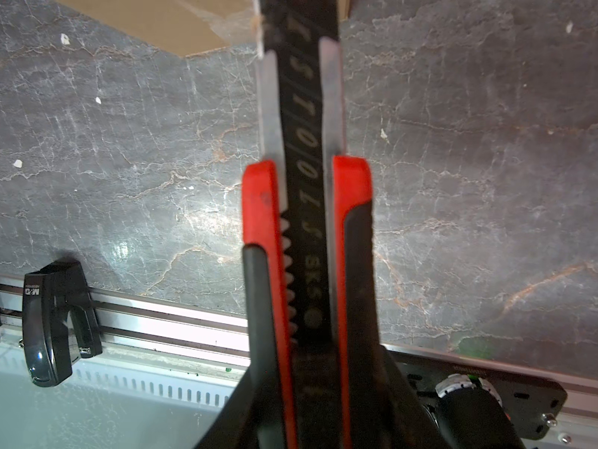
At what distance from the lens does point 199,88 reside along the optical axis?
205mm

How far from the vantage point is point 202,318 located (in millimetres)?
276

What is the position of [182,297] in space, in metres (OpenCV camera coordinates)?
(-0.117, 0.070, 0.271)

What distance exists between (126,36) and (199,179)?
0.11 metres

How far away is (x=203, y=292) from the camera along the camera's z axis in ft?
0.87

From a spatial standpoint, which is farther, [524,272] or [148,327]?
[148,327]

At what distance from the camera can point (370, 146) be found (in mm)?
200

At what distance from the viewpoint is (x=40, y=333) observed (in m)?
0.25

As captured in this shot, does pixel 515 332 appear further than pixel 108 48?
Yes

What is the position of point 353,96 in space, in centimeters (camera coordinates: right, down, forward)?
(4.3, -9.3, 19.1)

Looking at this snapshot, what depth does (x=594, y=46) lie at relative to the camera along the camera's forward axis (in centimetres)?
15.8

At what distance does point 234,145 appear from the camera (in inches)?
8.46

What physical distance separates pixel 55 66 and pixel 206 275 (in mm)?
200

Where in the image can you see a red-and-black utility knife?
(301, 117)

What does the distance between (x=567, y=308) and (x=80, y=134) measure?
46.3 cm

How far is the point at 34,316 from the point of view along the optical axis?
0.805ft

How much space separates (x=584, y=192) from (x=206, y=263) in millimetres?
335

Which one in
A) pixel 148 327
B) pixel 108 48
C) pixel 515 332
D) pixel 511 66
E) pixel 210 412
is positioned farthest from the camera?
pixel 210 412
